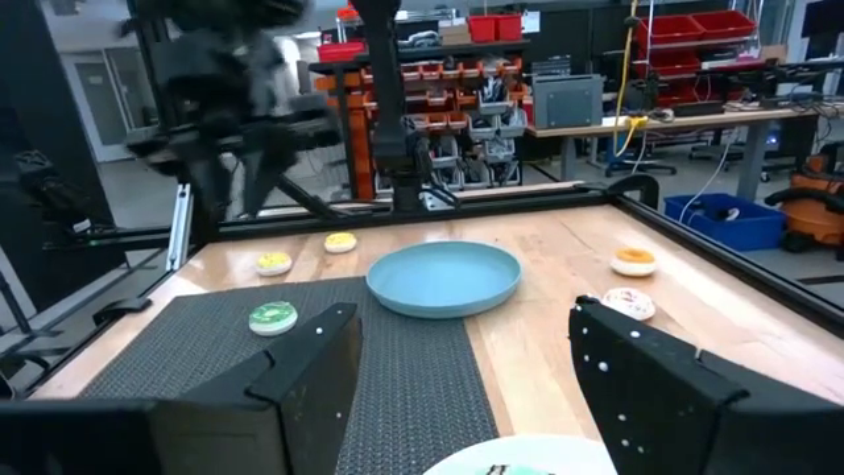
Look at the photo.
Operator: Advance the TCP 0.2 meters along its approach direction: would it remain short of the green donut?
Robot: yes
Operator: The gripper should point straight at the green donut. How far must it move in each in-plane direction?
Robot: left: 0.168 meters; down: 0.174 meters
